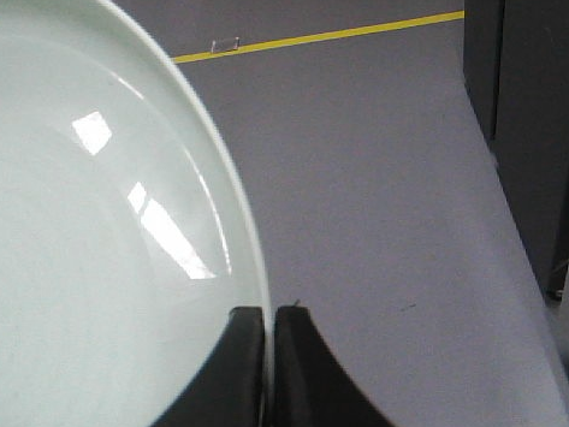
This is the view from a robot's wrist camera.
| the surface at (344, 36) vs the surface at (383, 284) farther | The surface at (344, 36) |
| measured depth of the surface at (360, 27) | 2.40 m |
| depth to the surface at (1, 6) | 0.15 m |
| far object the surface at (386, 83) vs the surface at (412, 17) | The surface at (412, 17) |
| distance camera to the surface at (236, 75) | 2.30 m |
